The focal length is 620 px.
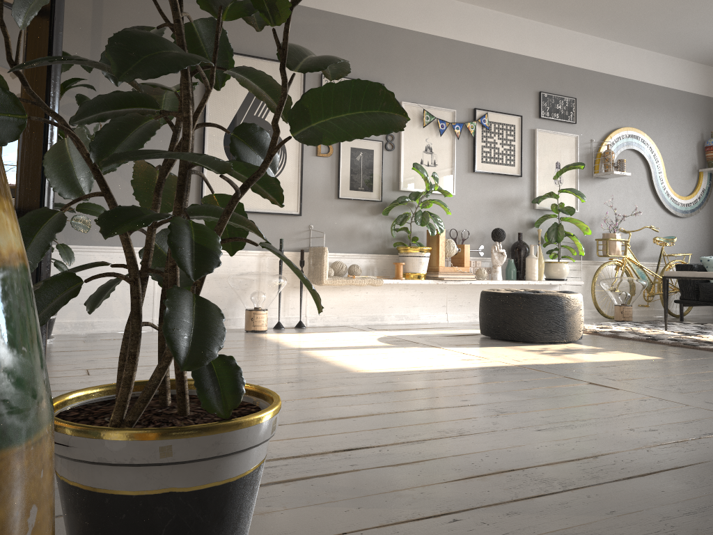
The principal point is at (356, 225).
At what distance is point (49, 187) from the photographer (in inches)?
53.9

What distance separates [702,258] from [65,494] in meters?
6.68

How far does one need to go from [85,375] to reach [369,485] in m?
1.74

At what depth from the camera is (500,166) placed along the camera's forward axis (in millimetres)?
5913

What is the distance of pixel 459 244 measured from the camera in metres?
5.68

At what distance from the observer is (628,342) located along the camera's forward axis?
14.3 feet

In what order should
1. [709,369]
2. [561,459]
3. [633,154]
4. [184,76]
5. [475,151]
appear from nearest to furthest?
[184,76], [561,459], [709,369], [475,151], [633,154]

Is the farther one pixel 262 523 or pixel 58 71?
pixel 58 71

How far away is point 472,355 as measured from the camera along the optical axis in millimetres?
3549

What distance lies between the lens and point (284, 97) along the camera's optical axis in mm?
1001

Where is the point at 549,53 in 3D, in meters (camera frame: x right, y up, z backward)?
(1.97, 1.75, -6.30)

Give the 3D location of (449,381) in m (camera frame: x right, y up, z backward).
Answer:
(0.41, -0.69, -2.74)

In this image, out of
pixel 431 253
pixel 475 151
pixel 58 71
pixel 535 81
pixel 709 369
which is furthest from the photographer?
pixel 535 81

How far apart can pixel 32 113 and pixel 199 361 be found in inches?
36.0

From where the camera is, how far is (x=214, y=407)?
861mm

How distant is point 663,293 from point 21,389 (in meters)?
5.43

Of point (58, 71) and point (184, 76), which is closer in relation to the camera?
point (184, 76)

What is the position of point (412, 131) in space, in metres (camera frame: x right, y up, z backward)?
(0.50, 0.84, -5.48)

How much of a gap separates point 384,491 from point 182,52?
1.06 metres

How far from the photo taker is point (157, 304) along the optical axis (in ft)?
14.6

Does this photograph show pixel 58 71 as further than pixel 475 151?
No

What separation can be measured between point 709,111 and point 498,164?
11.1 ft

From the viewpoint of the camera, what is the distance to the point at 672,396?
251 cm
